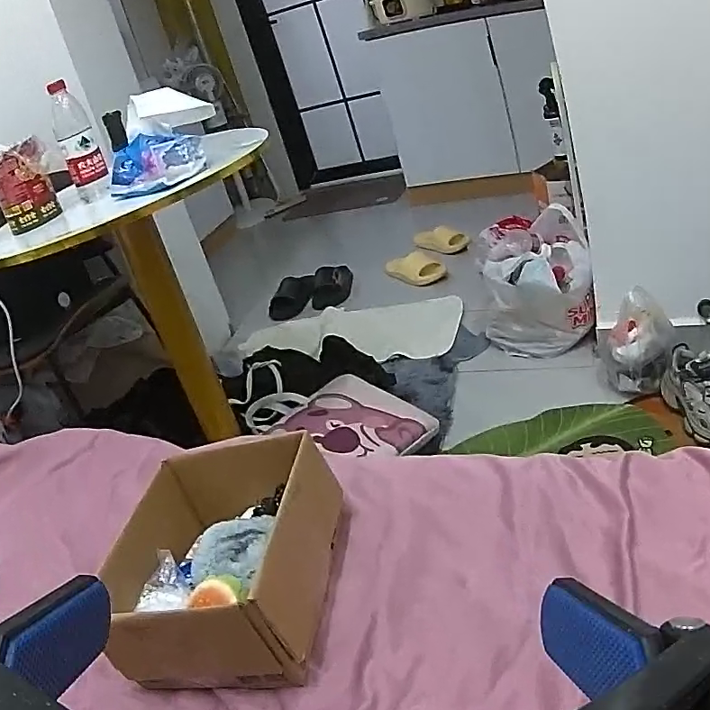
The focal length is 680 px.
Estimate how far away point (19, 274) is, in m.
1.386
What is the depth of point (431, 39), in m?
2.153
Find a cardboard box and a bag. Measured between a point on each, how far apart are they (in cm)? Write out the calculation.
Cardboard box: pixel (260, 641), depth ≈ 41.9 cm
Bag: pixel (541, 290), depth ≈ 137.1 cm
Difference in the image plane ≈ 66.0 cm
Depth difference = 137.1 - 41.9 = 95.2 cm
Total distance = sqrt(difference in the image plane^2 + depth difference^2) = sqrt(66.0^2 + 95.2^2) = 115.8 cm
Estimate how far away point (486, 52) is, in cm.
211.6
